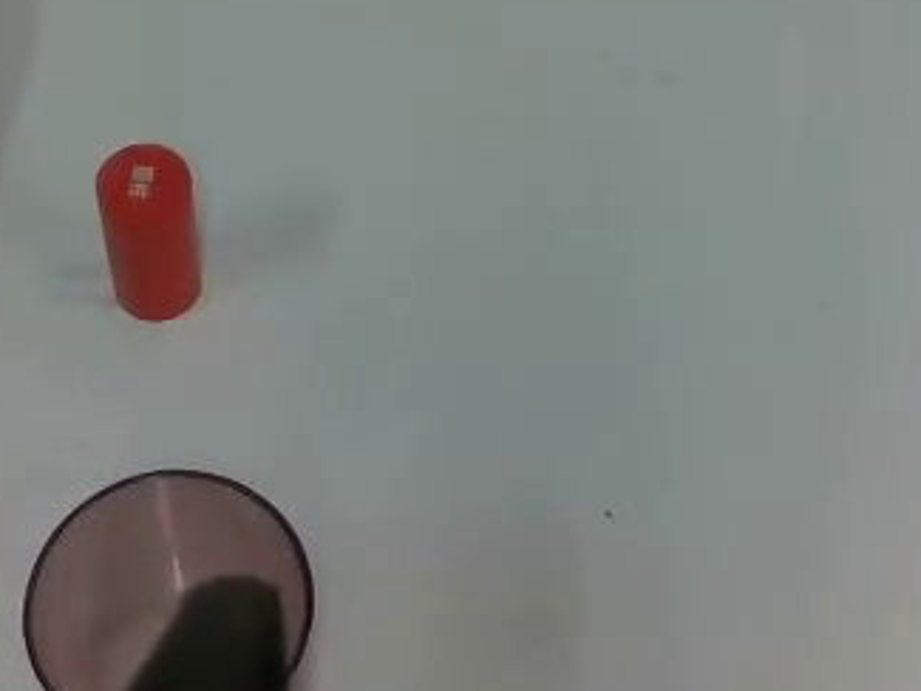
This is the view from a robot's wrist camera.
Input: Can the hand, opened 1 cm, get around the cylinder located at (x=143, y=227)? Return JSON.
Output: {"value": false}
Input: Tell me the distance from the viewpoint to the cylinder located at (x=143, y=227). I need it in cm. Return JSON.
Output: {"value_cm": 52.3}
